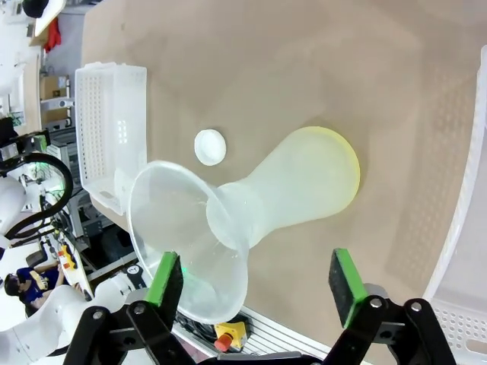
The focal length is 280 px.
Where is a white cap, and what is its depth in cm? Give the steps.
Pixel: (210, 146)
Edge pixels: (210, 129), (210, 165)
Apparent size = 165 - 129 = 36 px
Physical size ~ 5.3 cm
Depth = focal length * physical size / apparent size = 280 * 5.3 / 36 = 41.2 cm
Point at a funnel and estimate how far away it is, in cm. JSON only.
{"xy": [175, 223], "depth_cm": 19.2}
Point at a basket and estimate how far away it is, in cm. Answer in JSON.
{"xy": [105, 121], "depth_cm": 57.8}
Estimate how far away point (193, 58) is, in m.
0.386
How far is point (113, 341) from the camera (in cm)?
8.5
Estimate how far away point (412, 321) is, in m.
0.077
